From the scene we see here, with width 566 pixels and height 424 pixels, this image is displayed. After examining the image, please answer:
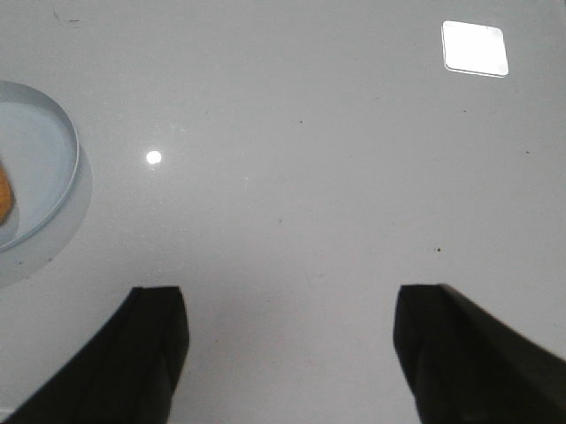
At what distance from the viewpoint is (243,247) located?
1.269 ft

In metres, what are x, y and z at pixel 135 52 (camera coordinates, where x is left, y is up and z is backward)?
(0.155, 0.161, -0.471)

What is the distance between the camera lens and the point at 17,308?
34.7 centimetres

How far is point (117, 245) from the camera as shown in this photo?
14.84 inches

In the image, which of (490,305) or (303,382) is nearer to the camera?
(303,382)

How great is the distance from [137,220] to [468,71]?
40.3 centimetres

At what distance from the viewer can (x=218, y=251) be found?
0.383m

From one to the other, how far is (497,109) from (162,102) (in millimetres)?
364

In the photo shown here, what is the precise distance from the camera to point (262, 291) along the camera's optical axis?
0.372 m

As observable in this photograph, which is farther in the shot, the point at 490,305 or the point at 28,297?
the point at 490,305

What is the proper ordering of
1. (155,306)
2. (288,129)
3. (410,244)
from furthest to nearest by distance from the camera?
(288,129)
(410,244)
(155,306)

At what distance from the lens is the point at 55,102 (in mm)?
417

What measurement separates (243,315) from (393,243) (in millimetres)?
152

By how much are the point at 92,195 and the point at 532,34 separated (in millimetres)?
548

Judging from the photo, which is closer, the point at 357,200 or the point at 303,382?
the point at 303,382

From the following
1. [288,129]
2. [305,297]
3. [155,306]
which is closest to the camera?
[155,306]

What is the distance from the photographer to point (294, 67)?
1.592ft

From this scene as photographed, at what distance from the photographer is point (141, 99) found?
446mm

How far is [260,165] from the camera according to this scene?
0.425 metres

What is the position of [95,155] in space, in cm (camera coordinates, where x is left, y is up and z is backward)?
(17.4, 4.4, -41.3)

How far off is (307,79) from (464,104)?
17.7 cm

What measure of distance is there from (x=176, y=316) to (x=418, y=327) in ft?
0.181

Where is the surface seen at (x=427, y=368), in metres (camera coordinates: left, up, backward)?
(-0.031, -0.035, -0.091)
